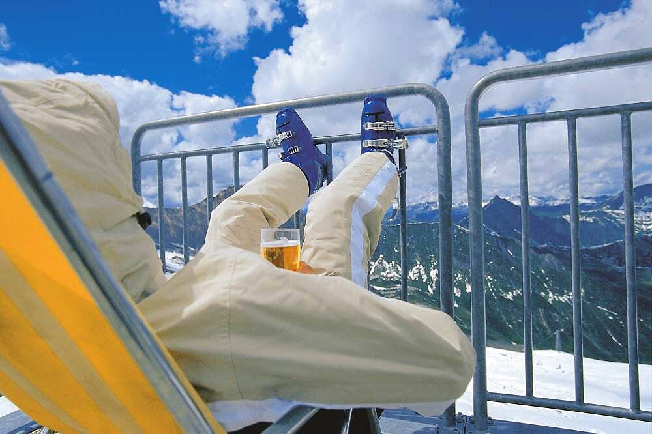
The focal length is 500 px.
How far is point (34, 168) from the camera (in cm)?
59.2
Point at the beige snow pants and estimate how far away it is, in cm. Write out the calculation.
Location: (306, 311)
Opposite edges: (180, 270), (473, 356)
Span in pixels = sqrt((473 - 180)^2 + (356 - 270)^2) = 305 px
True span: about 47.5 cm
Distance from the camera = focal length * true span / span in pixels = 500 * 47.5 / 305 = 77.9 cm
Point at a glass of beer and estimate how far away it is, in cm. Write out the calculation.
Location: (281, 247)
Opposite edges: (261, 229), (298, 263)
Span in pixels = sqrt((298 - 261)^2 + (263 - 229)^2) = 50 px
True span: about 11.3 cm
Distance from the camera = focal length * true span / span in pixels = 500 * 11.3 / 50 = 113.0 cm
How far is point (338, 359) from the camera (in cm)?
76.4
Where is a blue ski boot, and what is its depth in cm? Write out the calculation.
Location: (299, 148)
Opposite edges: (278, 112), (321, 186)
Span in pixels = sqrt((321 - 278)^2 + (186 - 112)^2) = 86 px
True span: about 30.5 cm
Distance from the camera = focal length * true span / span in pixels = 500 * 30.5 / 86 = 177.3 cm
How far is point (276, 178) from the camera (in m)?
1.607
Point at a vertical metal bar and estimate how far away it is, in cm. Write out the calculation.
Location: (477, 256)
Opposite edges: (472, 89), (482, 428)
Span in pixels = sqrt((482 - 472)^2 + (428 - 89)^2) = 339 px
True span: about 106.4 cm
Distance from the camera = focal length * true span / span in pixels = 500 * 106.4 / 339 = 156.9 cm
